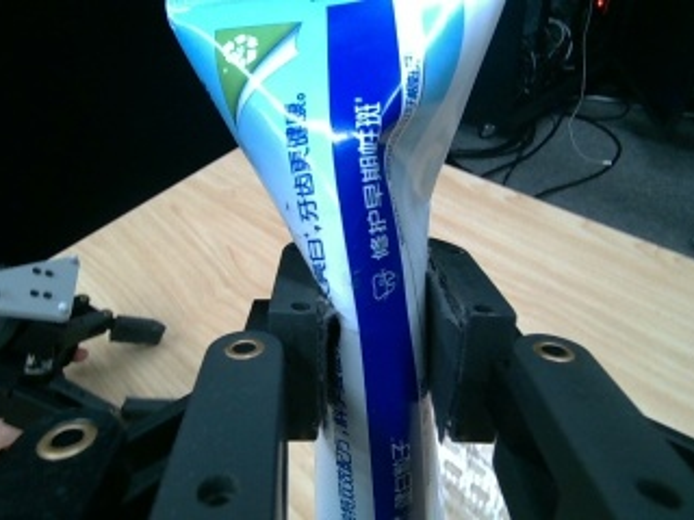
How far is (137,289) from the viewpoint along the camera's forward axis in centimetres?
44.8

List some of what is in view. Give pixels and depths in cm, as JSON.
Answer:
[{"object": "tube", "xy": [363, 217], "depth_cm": 7.7}]

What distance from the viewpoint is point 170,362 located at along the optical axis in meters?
0.381

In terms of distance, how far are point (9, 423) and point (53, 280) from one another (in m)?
0.092

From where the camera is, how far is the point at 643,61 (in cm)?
144.0

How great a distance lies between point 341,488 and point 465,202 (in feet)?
1.345

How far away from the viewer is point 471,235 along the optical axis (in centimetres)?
43.7

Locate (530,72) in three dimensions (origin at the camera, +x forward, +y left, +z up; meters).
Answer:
(1.518, -0.585, 0.600)

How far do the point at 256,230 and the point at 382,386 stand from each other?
1.356 feet

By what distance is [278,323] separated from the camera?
7.7 cm

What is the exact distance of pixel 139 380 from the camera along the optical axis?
0.372 meters

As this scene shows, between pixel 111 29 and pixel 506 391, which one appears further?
pixel 111 29

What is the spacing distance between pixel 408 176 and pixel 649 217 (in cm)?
144.5

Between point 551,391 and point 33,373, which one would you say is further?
point 33,373

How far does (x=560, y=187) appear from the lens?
1418mm

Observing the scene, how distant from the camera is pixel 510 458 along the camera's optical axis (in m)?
0.074

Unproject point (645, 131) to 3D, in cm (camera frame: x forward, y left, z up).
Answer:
(155.2, -96.9, 42.0)

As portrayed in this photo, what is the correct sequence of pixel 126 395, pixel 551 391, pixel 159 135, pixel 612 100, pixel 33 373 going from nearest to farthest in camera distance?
1. pixel 551 391
2. pixel 33 373
3. pixel 126 395
4. pixel 159 135
5. pixel 612 100
